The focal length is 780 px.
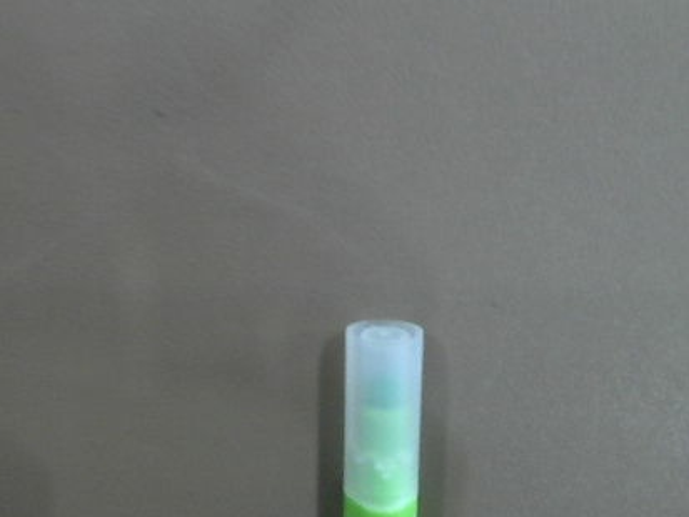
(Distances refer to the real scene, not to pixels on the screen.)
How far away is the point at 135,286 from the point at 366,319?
4.9 cm

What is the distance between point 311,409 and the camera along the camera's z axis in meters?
0.168

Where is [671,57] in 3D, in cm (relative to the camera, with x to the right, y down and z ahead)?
(6.6, -4.1, 15.8)

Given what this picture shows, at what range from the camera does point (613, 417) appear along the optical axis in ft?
0.571

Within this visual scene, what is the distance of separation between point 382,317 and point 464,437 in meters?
0.033

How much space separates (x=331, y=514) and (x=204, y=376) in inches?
1.68

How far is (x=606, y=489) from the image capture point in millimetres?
178

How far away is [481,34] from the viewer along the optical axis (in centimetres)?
15.4

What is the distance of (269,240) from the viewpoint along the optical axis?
159 mm

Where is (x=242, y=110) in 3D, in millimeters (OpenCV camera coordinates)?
(-20, -29, 153)

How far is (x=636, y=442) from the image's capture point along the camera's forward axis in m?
0.176

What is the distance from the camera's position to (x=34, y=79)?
0.491 feet

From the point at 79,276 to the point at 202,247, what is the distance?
1.03 inches

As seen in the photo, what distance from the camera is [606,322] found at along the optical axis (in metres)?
0.169

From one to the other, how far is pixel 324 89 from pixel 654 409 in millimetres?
101

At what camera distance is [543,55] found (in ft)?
0.512

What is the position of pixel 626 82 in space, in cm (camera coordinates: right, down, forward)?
(5.7, -3.6, 15.9)

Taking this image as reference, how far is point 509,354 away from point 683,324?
0.038 m
